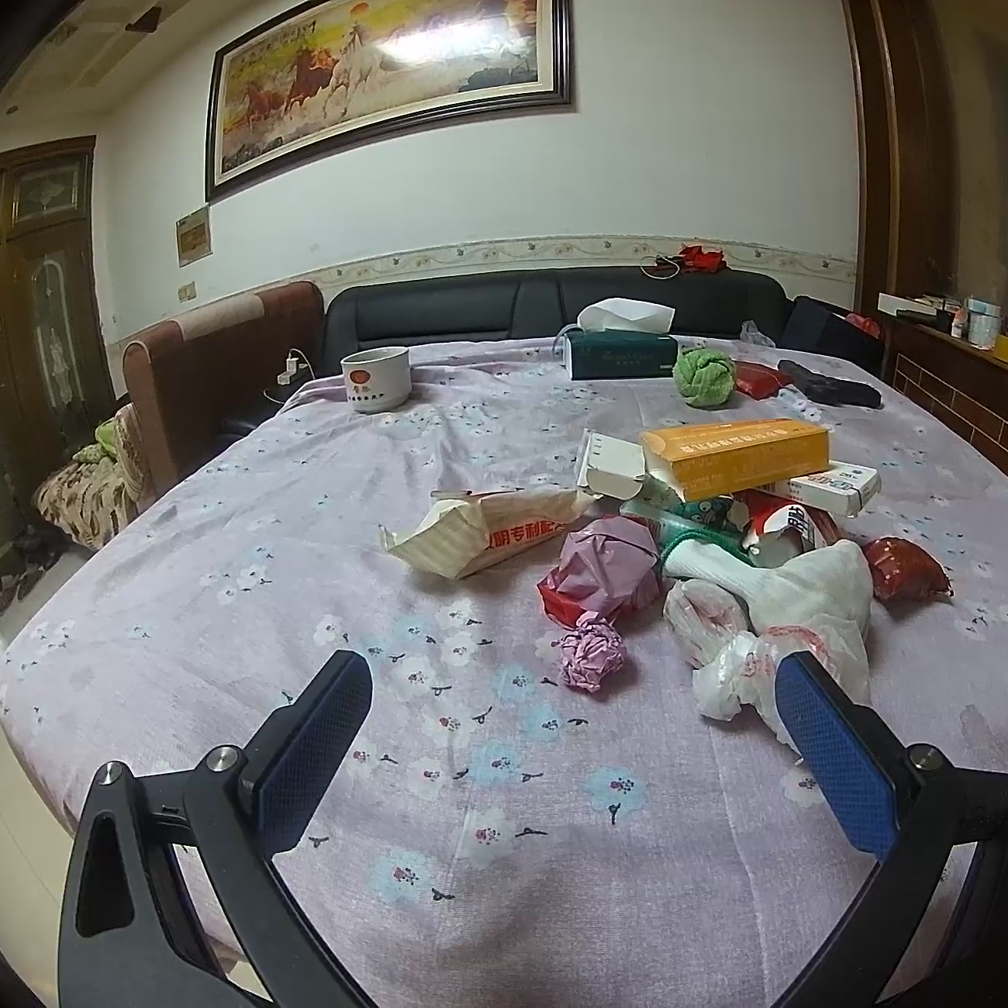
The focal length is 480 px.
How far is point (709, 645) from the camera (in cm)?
18.2
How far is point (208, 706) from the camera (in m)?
0.163
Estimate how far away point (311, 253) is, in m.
1.684
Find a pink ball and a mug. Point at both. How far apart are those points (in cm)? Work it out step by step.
Pink ball: at (593, 659), depth ~ 18.7 cm
Mug: at (376, 378), depth ~ 49.5 cm
Gap in the image plane ~ 31.8 cm
Depth gap = 49.5 - 18.7 = 30.8 cm
Distance = sqrt(gap in the image plane**2 + depth gap**2) = sqrt(31.8**2 + 30.8**2) = 44.3 cm
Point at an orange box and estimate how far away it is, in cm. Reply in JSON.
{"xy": [737, 457], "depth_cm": 24.0}
